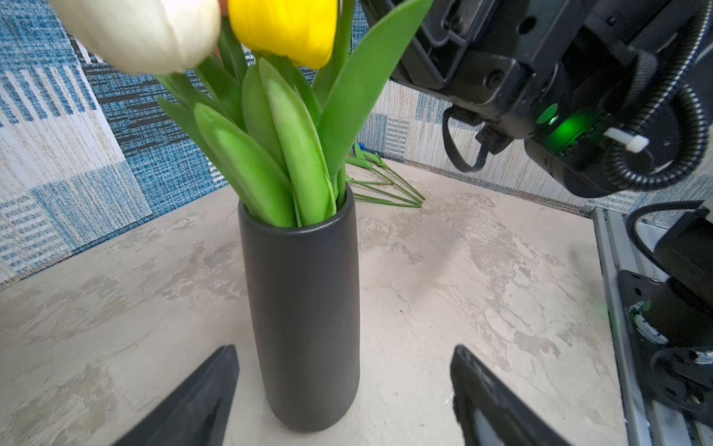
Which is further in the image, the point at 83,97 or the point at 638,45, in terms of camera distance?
the point at 83,97

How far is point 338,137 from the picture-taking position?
118 mm

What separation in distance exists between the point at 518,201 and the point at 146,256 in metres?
0.735

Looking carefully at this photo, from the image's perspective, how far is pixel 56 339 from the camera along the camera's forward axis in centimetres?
28.7

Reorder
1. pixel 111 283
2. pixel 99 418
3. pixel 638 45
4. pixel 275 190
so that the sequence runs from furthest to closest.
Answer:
pixel 111 283 → pixel 99 418 → pixel 638 45 → pixel 275 190

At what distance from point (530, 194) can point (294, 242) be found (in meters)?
0.681

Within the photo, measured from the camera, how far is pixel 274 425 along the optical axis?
0.241 metres

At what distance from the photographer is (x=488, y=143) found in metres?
0.216

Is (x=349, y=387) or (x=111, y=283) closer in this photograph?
(x=349, y=387)

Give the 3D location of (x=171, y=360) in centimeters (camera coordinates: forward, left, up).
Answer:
(27.9, 21.2, -14.7)

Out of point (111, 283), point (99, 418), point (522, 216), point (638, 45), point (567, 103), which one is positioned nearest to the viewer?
point (638, 45)

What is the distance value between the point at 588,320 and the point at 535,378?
131mm

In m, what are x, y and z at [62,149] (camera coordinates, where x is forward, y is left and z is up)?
(0.367, 0.469, 0.109)

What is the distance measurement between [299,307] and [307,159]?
0.081 meters

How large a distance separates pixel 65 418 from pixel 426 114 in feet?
2.588

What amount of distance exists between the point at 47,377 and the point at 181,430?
0.371m

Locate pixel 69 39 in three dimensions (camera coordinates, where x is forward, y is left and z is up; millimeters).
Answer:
(336, 424, 253)

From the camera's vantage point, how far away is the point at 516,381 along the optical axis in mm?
288

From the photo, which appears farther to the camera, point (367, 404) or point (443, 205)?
point (443, 205)

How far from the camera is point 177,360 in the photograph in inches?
10.99

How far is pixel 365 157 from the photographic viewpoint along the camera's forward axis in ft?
2.352

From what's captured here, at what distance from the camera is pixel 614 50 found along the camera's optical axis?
162mm

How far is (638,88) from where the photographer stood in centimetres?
16.7
